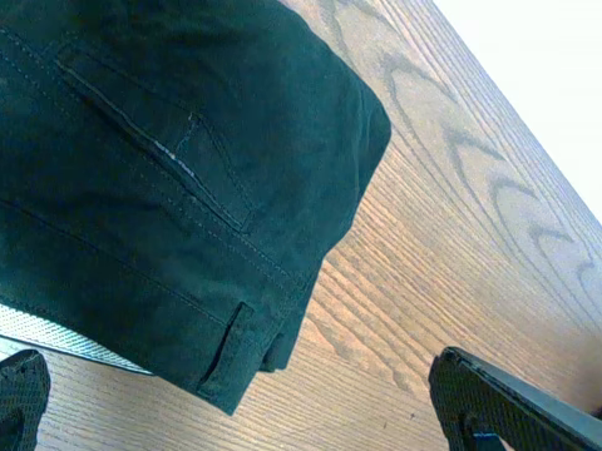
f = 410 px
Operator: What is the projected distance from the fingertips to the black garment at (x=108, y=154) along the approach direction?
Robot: Approximately 11.7 cm.
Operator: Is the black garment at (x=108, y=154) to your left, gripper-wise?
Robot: Yes.
